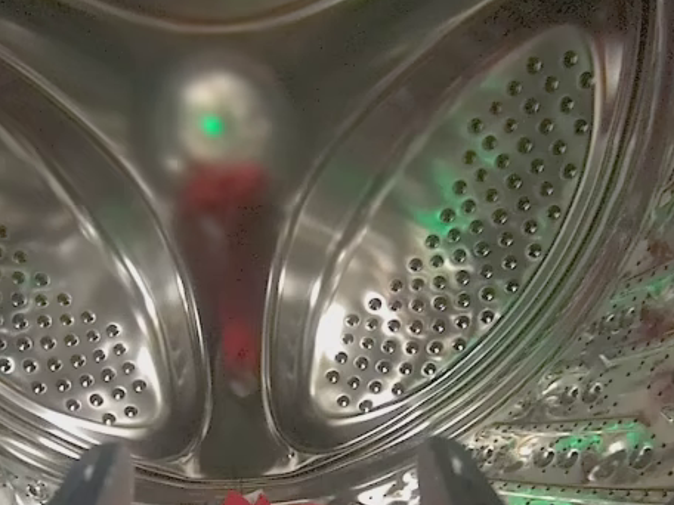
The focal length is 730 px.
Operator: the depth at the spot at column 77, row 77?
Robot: Approx. 15.8 in
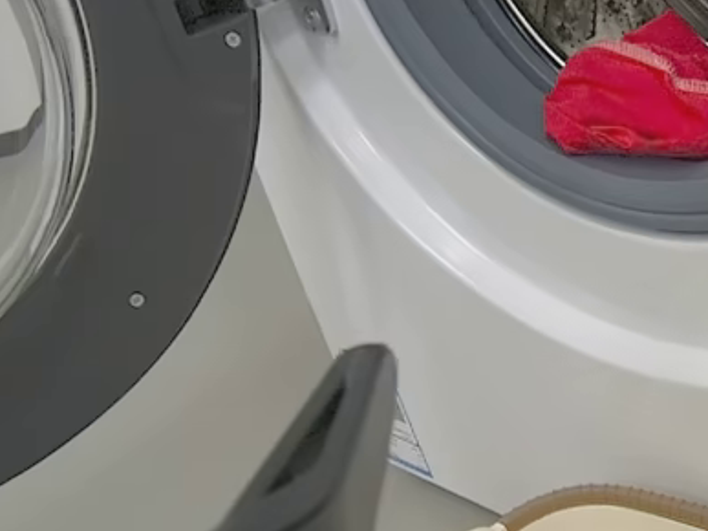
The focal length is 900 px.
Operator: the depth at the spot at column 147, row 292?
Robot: Approx. 20.3 in
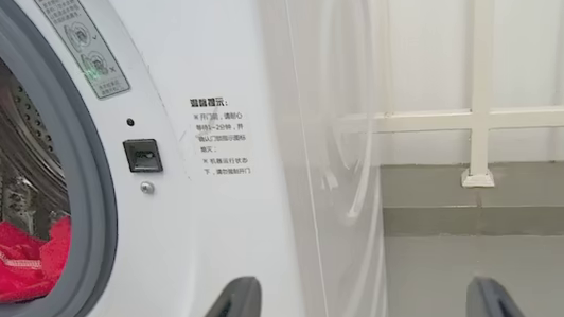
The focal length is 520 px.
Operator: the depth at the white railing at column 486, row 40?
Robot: Approx. 39.1 in
